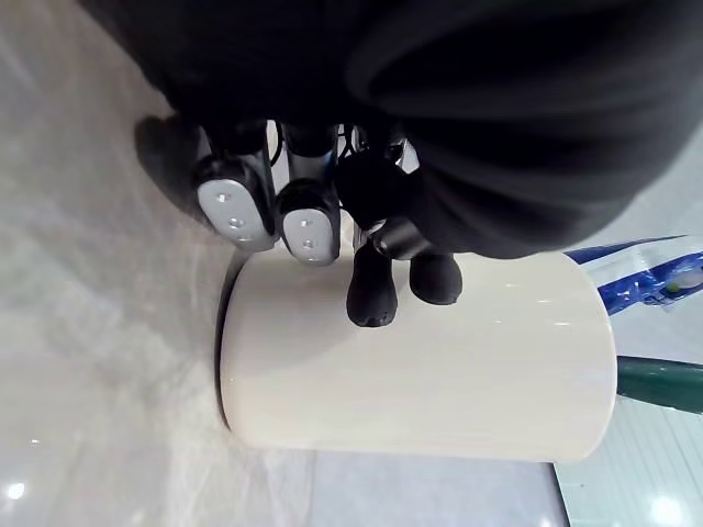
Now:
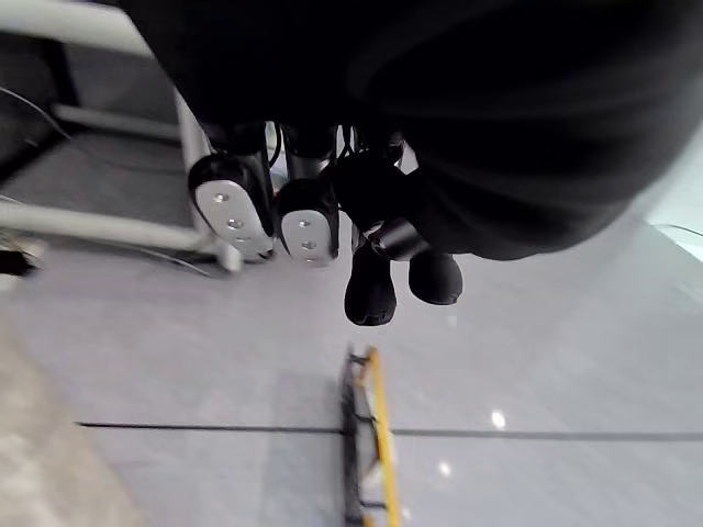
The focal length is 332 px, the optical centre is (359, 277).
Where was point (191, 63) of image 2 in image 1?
on the gripper
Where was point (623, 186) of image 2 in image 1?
on the gripper
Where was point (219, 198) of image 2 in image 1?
on the gripper
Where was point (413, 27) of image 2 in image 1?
on the gripper
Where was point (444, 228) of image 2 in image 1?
on the gripper
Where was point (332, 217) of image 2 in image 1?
on the gripper
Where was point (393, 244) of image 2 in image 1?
on the gripper
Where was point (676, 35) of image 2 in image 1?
on the gripper
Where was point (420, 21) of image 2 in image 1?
on the gripper
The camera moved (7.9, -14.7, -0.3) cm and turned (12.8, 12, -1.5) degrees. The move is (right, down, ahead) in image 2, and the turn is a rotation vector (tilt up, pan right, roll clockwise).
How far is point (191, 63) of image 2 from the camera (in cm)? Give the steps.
Match in image 1: it moves with the camera, so can't triangulate
Estimated depth ≈ 6.6 cm
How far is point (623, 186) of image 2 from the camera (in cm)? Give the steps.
Match in image 1: it moves with the camera, so can't triangulate
Estimated depth ≈ 5.5 cm
